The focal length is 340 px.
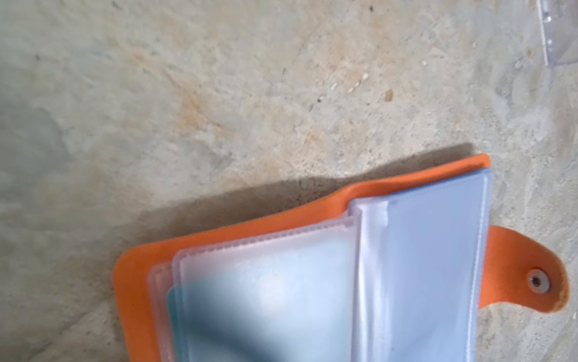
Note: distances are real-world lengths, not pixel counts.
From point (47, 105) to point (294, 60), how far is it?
61 mm

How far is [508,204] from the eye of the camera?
0.180 m

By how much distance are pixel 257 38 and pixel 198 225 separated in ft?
0.157

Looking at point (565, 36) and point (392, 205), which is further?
point (565, 36)

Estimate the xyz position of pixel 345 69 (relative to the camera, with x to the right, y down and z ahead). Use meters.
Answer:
(0.016, -0.030, 0.111)

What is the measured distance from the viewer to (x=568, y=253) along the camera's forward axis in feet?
0.761

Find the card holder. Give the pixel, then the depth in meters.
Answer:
(421, 288), 0.128 meters

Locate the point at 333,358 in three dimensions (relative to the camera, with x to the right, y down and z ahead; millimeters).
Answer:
(14, 54, 106)

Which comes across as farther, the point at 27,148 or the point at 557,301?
the point at 557,301

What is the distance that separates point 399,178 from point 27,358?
11.7 centimetres

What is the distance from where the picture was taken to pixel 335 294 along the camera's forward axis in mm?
103

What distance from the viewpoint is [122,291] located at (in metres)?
0.077

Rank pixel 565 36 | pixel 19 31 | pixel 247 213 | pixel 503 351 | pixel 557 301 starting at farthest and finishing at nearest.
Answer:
pixel 503 351
pixel 565 36
pixel 557 301
pixel 247 213
pixel 19 31

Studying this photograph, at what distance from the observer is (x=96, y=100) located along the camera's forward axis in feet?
0.244

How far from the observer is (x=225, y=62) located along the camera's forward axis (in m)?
0.090

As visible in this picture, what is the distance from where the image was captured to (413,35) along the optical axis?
12.6cm

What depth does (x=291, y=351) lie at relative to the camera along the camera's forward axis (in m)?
0.095
